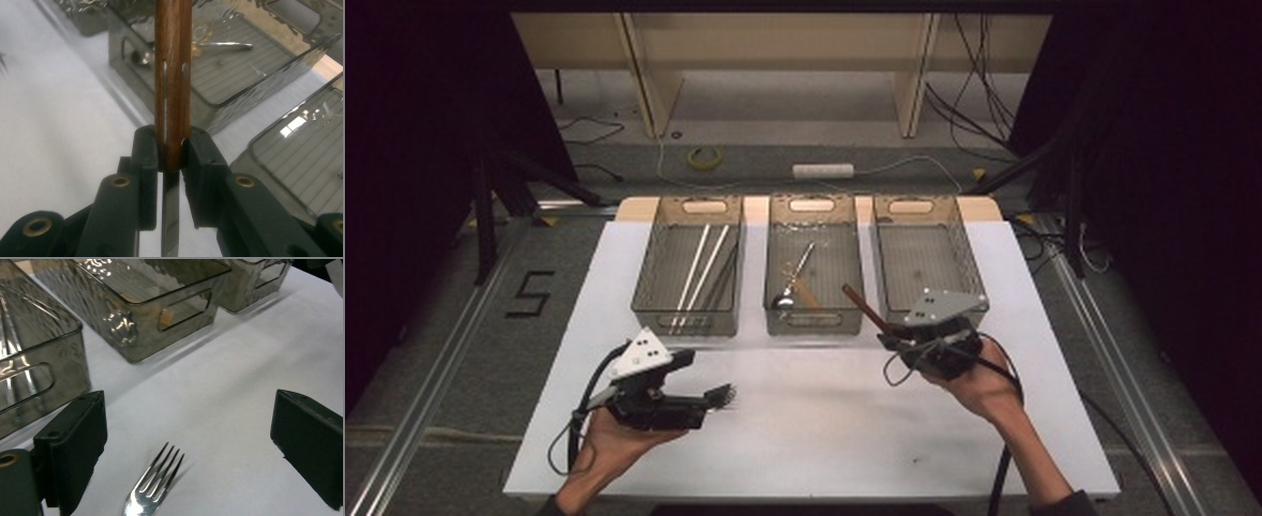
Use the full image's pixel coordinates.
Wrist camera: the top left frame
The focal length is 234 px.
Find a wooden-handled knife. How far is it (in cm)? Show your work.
Pixel: (171, 80)
Endpoints: (155, 128), (188, 128)
Apparent size = 188 - 155 = 33 px
Real size ≈ 1.3 cm
Depth = focal length * real size / apparent size = 234 * 1.3 / 33 = 9.2 cm
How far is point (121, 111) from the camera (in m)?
0.251
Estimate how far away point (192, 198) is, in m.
0.081
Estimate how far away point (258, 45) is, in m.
0.347
